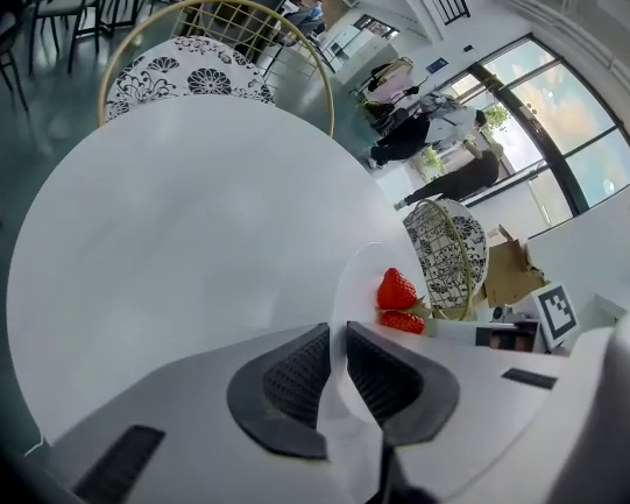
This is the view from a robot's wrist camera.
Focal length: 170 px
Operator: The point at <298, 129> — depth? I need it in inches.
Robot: It's about 8.8 in away.
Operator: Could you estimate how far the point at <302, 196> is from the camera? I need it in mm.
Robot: I'd say 188 mm.
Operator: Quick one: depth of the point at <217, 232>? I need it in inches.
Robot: About 4.8 in.
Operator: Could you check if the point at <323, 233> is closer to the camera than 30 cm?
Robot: yes
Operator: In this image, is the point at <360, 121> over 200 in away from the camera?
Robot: no
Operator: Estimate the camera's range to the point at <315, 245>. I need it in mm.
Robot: It's roughly 176 mm from the lens.
